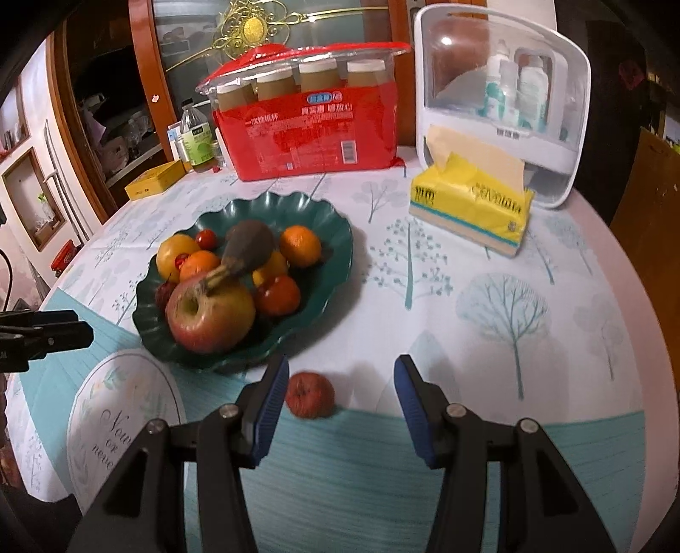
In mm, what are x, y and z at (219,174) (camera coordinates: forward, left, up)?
(486, 269, 262)

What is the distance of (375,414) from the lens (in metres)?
0.155

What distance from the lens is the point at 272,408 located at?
0.083 m

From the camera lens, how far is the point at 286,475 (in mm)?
132

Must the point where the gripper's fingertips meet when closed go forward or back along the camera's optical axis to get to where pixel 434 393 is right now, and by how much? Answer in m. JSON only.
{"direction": "back", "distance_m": 0.047}

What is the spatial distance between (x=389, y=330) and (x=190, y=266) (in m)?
0.185

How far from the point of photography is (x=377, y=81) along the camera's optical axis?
0.876 feet

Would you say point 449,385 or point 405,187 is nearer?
point 449,385

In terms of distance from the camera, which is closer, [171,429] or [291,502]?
[171,429]

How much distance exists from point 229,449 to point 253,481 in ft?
0.364

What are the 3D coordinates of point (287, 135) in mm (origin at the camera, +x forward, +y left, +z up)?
(338, 82, 239)

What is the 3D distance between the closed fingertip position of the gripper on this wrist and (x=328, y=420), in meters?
0.055

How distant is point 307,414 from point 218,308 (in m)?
0.087

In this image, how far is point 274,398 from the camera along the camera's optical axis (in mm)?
87

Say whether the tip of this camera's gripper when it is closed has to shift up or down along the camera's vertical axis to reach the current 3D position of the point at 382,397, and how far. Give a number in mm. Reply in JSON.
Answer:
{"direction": "down", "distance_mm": 33}

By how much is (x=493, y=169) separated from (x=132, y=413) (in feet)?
1.450

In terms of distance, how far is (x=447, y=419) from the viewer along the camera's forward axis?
0.068m

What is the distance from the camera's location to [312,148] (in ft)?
1.174

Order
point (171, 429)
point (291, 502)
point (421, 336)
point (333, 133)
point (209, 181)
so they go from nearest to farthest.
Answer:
point (171, 429) < point (291, 502) < point (421, 336) < point (333, 133) < point (209, 181)

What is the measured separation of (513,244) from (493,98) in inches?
8.30

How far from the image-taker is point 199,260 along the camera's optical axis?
8.30 inches

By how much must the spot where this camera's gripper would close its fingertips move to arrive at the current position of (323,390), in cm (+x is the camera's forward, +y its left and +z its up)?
(1.6, 1.1, -2.1)

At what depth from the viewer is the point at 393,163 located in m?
0.393

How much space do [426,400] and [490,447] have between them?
2.8 centimetres

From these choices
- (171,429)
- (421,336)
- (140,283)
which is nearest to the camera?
(171,429)

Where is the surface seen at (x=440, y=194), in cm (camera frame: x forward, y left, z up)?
(24.7, -10.5, 10.4)

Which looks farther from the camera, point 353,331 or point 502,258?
point 502,258
